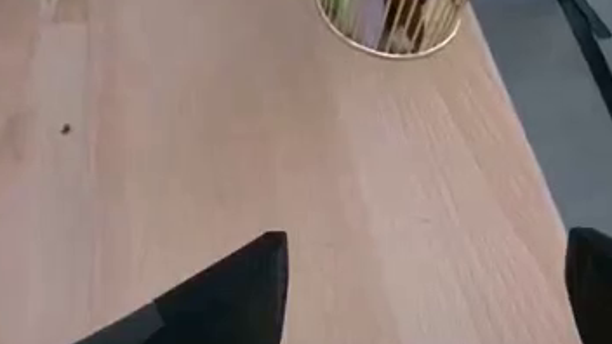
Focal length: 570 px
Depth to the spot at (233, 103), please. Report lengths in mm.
Estimated at 258mm.
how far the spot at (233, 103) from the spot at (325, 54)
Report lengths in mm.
approx 53mm
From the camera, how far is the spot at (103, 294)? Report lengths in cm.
Roughly 21.5cm.
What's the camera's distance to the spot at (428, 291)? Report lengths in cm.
About 22.3cm from the camera.
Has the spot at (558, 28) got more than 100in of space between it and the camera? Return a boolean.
False
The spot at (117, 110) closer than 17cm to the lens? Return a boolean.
False
